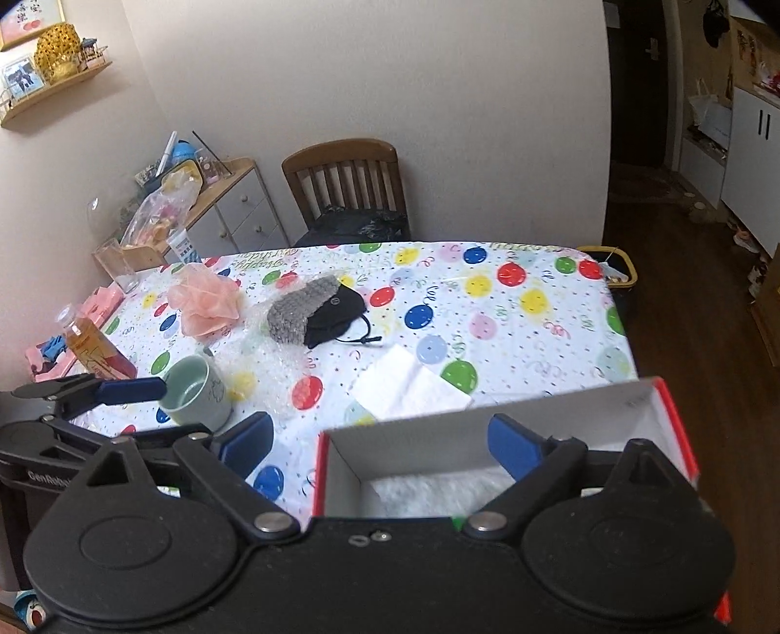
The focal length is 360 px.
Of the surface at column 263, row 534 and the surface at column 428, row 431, the surface at column 428, row 431 is lower.
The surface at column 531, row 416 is 8.5 centimeters above the table.
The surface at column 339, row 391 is 0.0 centimeters above the table.
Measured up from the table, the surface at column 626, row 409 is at 6.7 centimeters.
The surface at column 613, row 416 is 6.1 centimeters above the table.
